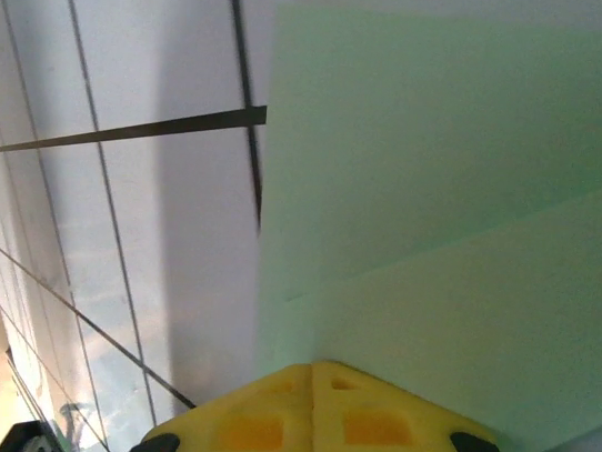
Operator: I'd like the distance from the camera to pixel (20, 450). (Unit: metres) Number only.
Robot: 0.167
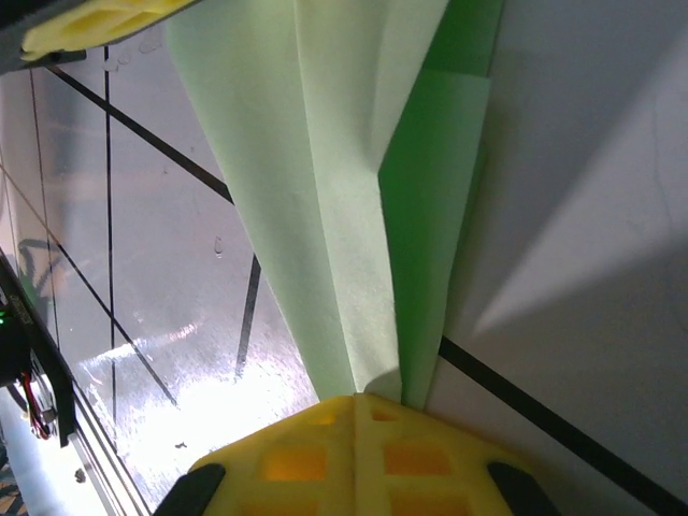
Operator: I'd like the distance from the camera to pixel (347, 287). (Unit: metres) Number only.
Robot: 0.087
